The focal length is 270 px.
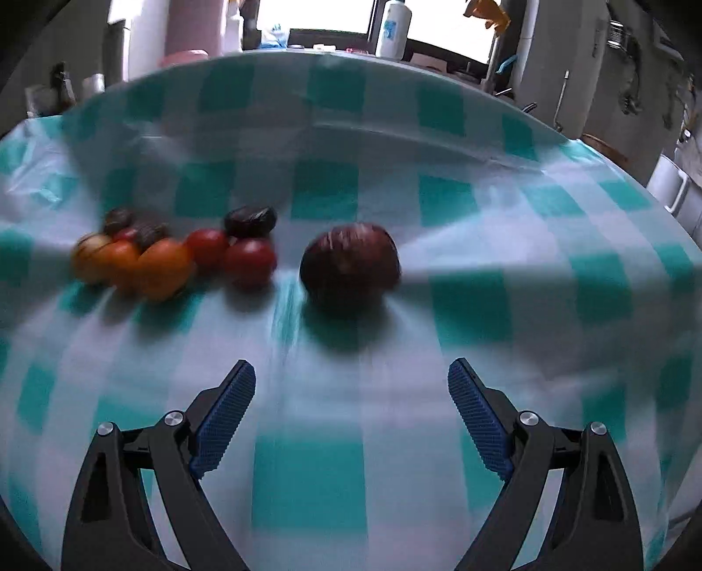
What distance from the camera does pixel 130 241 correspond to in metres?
0.159

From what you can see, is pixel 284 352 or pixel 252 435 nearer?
pixel 252 435

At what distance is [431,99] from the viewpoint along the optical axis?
22.3 centimetres

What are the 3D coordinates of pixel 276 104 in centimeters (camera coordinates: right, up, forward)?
(-7.1, 17.6, 20.3)

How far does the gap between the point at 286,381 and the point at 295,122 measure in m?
0.216

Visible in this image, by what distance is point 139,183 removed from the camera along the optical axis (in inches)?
7.57

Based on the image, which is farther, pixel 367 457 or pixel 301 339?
pixel 301 339

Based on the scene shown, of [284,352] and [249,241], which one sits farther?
[249,241]

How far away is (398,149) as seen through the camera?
0.225m

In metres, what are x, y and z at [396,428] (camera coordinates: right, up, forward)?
(0.025, -0.076, 0.135)

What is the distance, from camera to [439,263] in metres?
0.193

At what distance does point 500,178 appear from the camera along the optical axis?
0.235 m

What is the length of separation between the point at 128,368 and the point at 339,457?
0.145 m

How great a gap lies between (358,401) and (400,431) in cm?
3.0

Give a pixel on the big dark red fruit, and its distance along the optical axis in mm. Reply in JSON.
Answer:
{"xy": [350, 260], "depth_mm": 157}

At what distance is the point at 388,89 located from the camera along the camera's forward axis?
0.215 meters

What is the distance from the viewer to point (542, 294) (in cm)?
15.9

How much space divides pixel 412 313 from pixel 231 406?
13.8 cm
